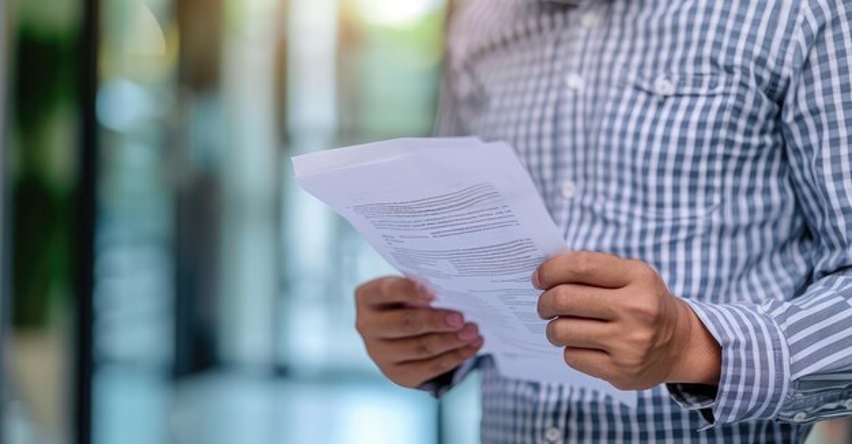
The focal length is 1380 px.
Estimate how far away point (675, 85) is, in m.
1.065
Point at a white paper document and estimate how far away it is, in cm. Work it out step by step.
Location: (456, 236)
Edges: (355, 146), (633, 405)
Apparent size = √((633 - 355)² + (405 - 146)²) = 380 px
True size ≈ 25.0 cm
Distance = focal length × true size / apparent size = 1380 × 25.0 / 380 = 90.8 cm
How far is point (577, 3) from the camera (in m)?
1.152
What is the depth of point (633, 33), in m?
1.109
